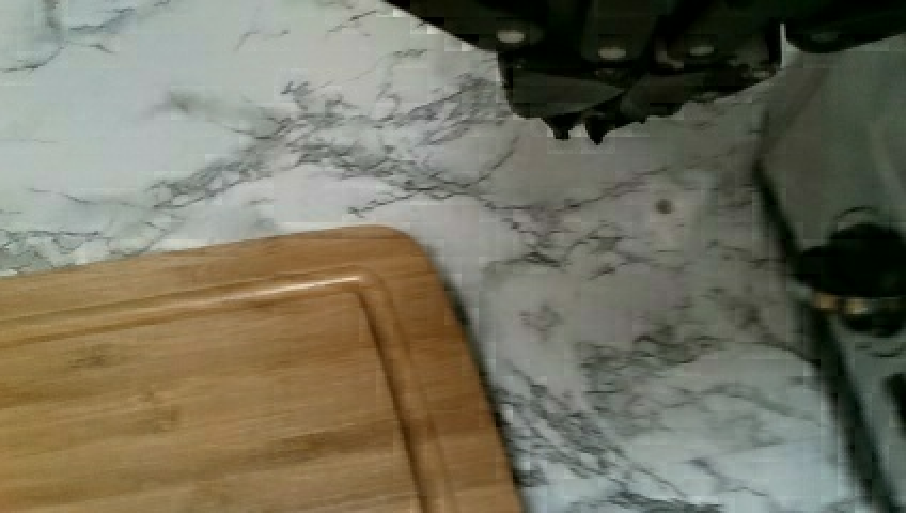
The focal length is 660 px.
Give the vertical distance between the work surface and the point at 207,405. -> 1.9 centimetres
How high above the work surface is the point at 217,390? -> 1.9 centimetres
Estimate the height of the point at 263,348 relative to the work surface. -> 1.9 centimetres
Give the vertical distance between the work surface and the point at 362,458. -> 1.9 centimetres
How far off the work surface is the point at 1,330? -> 2.0 centimetres
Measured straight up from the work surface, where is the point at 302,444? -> 1.9 centimetres
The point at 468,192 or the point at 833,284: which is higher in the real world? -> The point at 833,284
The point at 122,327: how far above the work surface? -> 1.9 centimetres
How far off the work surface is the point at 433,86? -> 0.0 centimetres
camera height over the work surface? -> 20.6 centimetres
